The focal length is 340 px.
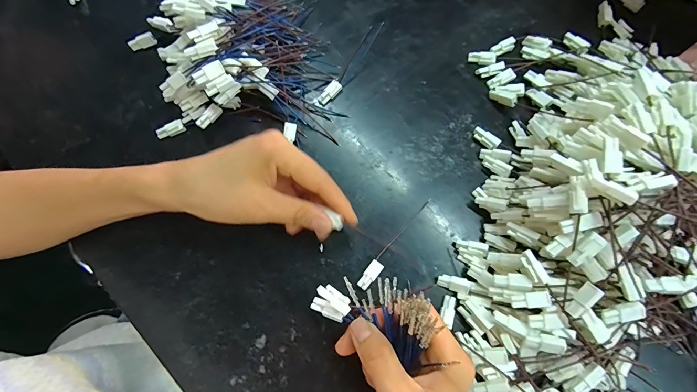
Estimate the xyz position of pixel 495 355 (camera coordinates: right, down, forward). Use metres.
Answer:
(0.106, 0.116, 0.247)

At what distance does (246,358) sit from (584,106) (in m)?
0.329

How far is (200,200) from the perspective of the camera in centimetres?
21.9

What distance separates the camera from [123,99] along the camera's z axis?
1.087ft

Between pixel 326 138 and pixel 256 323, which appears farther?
pixel 326 138

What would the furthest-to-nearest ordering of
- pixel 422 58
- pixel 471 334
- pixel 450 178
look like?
pixel 422 58, pixel 450 178, pixel 471 334

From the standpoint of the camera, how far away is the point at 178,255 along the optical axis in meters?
0.296

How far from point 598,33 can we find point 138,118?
46.4 centimetres

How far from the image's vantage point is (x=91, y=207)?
24.6 centimetres

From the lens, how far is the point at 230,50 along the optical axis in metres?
0.288

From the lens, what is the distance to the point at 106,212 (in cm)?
25.1

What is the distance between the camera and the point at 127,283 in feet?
0.943

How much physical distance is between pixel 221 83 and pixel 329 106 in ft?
0.321

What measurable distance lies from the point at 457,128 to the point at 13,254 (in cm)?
39.6

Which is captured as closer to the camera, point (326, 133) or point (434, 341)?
point (434, 341)

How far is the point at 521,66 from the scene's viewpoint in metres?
0.326

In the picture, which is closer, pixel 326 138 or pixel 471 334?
pixel 471 334

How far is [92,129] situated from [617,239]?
1.428 feet

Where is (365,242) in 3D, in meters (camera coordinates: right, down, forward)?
(0.014, 0.040, 0.290)

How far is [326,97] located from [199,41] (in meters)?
0.115

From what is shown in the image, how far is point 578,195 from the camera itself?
0.223m

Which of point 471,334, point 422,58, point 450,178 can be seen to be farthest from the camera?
point 422,58

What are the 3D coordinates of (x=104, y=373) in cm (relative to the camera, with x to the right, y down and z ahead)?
(-19.2, 14.0, 26.8)
